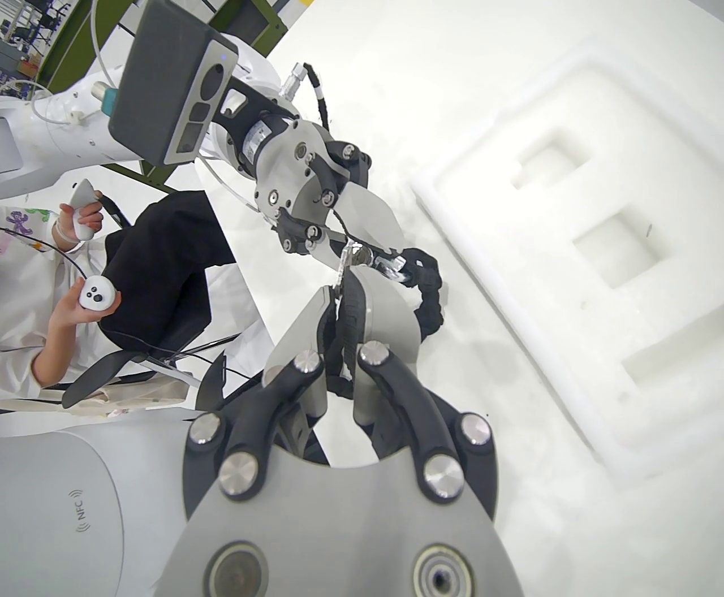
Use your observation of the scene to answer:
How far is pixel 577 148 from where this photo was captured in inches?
8.37

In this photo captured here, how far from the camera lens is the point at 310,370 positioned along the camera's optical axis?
0.265 ft

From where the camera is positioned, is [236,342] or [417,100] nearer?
[417,100]

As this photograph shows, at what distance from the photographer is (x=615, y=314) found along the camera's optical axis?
192 mm

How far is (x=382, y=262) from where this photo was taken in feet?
0.53

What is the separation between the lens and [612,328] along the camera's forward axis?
19.2 cm

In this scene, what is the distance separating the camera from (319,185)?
0.598 feet

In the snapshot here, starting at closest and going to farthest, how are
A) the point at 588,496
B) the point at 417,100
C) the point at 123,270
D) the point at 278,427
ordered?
the point at 278,427
the point at 588,496
the point at 417,100
the point at 123,270

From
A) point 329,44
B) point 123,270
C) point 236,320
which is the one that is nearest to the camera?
point 329,44

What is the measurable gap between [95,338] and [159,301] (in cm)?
16.8

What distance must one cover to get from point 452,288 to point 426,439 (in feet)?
0.79

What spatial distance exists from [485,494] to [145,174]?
1.18 metres

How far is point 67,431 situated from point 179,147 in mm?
373

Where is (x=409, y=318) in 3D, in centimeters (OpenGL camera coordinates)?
(2.2, -1.1, -10.1)

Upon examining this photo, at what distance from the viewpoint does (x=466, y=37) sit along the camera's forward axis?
29.3 centimetres

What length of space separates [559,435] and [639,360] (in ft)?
0.31

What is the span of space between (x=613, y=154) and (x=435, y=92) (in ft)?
0.65

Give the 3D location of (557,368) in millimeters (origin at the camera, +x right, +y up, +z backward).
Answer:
(163, -63, -203)

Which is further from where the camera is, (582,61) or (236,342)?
(236,342)

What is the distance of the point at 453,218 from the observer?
0.25 m

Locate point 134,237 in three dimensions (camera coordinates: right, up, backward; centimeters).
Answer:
(-45.9, 11.0, -56.0)

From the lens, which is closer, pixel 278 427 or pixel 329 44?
pixel 278 427

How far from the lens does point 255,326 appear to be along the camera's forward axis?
750 millimetres
